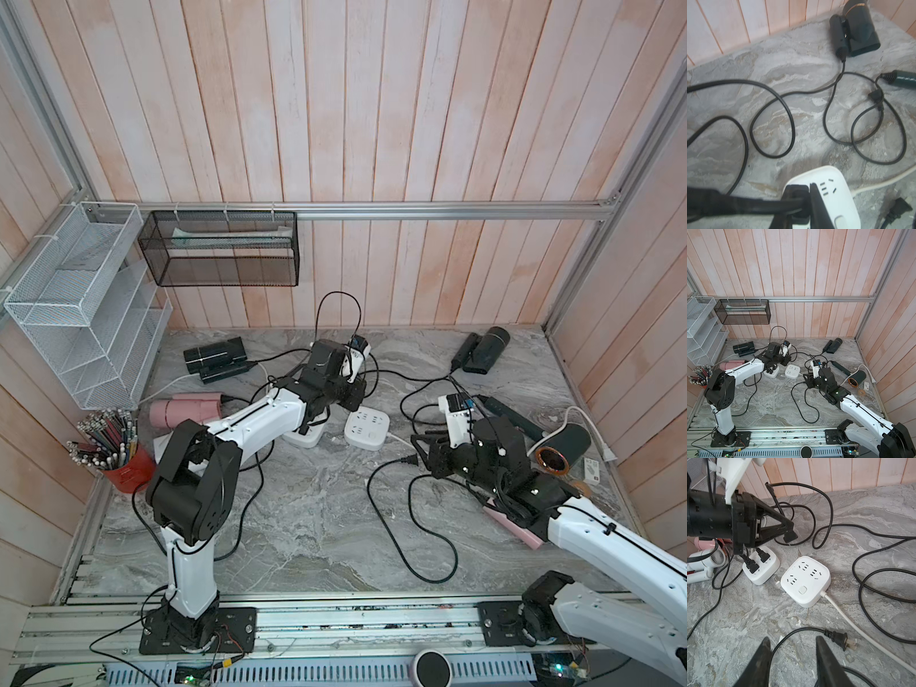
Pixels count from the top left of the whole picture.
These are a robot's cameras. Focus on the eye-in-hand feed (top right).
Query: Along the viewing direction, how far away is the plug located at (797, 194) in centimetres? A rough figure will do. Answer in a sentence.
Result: The plug located at (797, 194) lies at roughly 8 cm from the camera.
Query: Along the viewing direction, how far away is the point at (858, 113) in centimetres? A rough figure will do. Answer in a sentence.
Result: The point at (858, 113) lies at roughly 28 cm from the camera.
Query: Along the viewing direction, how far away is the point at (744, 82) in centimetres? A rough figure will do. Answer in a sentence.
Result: The point at (744, 82) lies at roughly 28 cm from the camera.
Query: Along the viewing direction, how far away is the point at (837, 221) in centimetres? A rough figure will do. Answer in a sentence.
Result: The point at (837, 221) lies at roughly 17 cm from the camera.
